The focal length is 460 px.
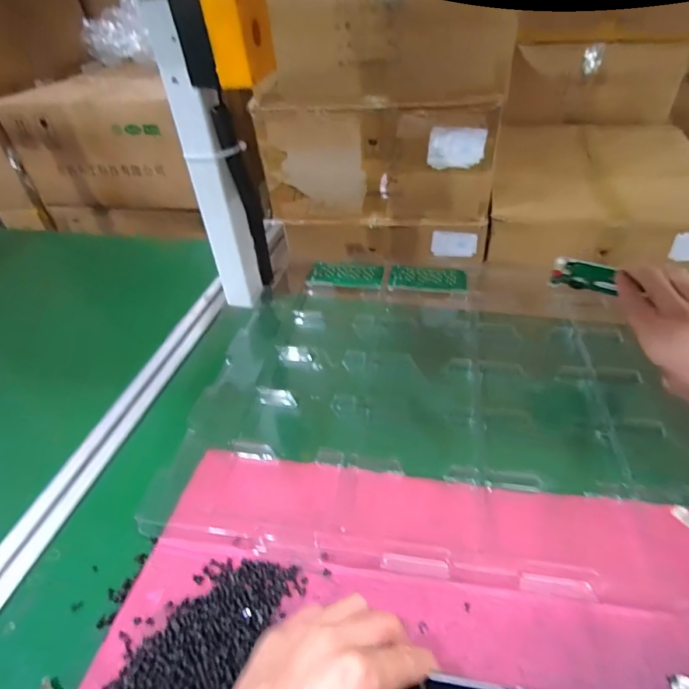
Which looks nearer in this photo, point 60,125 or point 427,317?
point 427,317

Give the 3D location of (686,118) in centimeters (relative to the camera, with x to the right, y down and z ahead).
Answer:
(131.8, -87.0, 174.5)

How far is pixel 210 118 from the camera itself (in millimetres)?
474

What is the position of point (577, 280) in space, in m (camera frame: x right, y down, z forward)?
(0.241, -0.067, 0.475)

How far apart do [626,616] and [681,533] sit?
85 mm

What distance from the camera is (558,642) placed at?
0.31 m

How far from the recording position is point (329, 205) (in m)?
1.07

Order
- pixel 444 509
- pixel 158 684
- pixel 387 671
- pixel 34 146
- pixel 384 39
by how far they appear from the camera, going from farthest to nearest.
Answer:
pixel 34 146 → pixel 384 39 → pixel 444 509 → pixel 158 684 → pixel 387 671

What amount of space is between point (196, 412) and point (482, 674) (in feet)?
1.08

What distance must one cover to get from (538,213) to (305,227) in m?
0.54

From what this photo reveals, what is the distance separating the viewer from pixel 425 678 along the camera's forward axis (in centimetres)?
26.4

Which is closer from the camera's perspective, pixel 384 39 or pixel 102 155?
pixel 384 39

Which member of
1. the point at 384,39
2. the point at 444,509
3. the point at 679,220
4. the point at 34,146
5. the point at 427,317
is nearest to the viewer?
the point at 444,509

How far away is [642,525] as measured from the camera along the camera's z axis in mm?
362

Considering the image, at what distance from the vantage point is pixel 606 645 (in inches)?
12.19

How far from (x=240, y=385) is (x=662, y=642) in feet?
1.33

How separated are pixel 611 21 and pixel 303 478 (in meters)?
1.39

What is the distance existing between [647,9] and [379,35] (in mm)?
811

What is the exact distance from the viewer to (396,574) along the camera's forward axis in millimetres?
351

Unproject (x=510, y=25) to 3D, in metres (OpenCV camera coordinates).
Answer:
(0.287, -0.553, 0.784)

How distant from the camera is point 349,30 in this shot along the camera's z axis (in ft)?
2.61

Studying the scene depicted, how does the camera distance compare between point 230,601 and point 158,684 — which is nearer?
point 158,684

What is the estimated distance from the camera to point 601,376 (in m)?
0.50
